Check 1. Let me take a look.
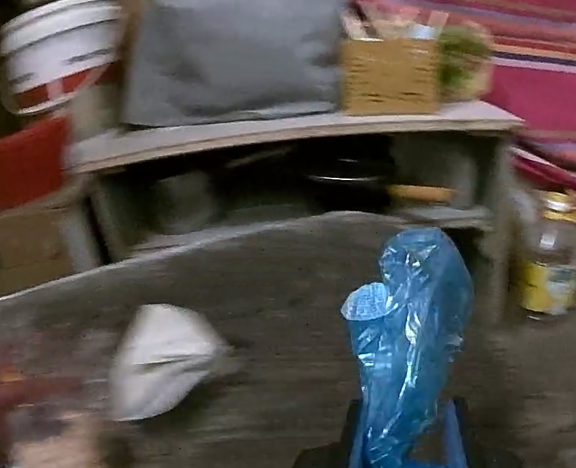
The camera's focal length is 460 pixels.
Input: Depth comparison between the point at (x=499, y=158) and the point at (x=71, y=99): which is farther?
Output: the point at (x=71, y=99)
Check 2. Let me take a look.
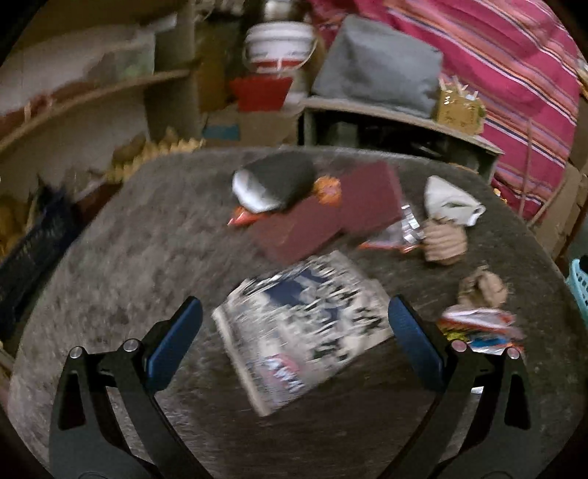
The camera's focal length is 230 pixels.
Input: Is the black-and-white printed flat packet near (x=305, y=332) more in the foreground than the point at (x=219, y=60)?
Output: yes
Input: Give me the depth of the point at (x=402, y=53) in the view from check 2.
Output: 20.8 inches
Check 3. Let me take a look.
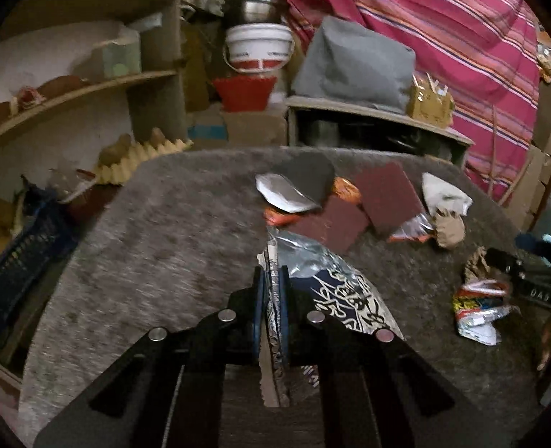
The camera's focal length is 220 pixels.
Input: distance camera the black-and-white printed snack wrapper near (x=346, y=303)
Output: 4.6 inches
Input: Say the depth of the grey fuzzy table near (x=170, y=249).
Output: 8.4 inches
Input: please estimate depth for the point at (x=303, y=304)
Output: 3.4 inches
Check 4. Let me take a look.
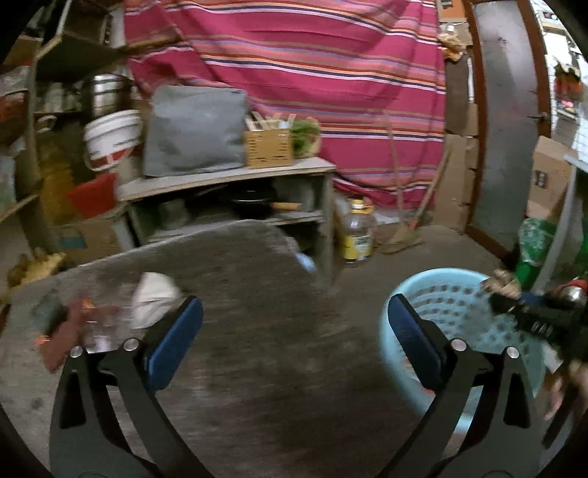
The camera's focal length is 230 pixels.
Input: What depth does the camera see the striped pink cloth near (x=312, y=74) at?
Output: 35.9 inches
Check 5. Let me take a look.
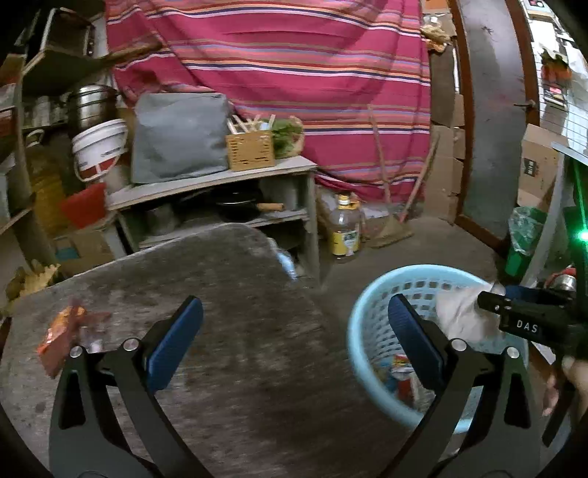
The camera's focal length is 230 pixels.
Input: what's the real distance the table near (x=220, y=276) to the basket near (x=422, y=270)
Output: 12.3 inches
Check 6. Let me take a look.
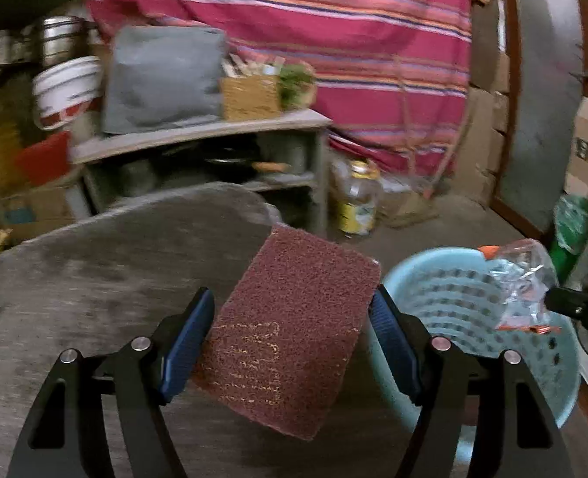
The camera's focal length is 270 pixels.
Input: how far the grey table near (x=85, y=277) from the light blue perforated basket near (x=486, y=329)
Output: 21.7 inches
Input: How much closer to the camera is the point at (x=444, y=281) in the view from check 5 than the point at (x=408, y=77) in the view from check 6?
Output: 29.4 inches
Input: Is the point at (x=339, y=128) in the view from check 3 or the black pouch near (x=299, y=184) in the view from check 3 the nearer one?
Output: the black pouch near (x=299, y=184) in the view from check 3
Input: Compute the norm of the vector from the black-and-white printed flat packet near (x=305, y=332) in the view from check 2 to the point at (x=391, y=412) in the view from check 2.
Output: 3.1 inches
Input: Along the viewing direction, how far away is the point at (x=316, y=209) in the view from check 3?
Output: 9.3 inches
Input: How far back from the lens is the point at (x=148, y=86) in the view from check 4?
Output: 30.9 inches
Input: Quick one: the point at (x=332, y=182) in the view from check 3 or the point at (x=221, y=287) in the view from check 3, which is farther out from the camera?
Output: the point at (x=332, y=182) in the view from check 3
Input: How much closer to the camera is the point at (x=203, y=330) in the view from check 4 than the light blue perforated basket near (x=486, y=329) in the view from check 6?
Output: 2.4 inches
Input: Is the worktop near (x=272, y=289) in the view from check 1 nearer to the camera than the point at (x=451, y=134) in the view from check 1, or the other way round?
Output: the worktop near (x=272, y=289) in the view from check 1
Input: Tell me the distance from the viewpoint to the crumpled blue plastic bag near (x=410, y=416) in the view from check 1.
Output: 3.8 inches
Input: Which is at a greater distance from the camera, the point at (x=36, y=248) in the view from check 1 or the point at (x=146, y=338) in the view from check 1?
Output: the point at (x=36, y=248) in the view from check 1
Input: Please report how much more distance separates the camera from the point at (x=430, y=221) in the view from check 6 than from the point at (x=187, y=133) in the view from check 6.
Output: 24.1 inches
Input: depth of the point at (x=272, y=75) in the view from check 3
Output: 30.9 inches
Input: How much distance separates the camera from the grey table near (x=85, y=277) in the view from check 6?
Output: 10.7 inches
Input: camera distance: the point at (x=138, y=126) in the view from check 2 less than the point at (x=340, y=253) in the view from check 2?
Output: no
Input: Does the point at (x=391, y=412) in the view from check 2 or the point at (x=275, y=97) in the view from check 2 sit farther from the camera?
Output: the point at (x=275, y=97) in the view from check 2
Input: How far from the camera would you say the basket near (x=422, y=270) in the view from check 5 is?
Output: 11.9 inches
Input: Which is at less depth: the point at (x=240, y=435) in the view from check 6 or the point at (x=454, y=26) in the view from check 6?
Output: the point at (x=240, y=435) in the view from check 6
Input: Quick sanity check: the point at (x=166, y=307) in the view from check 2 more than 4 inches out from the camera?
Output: yes
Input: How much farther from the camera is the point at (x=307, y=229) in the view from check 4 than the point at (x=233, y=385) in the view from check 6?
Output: 37.5 inches
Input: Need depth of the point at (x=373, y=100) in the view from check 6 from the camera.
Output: 42.6 inches
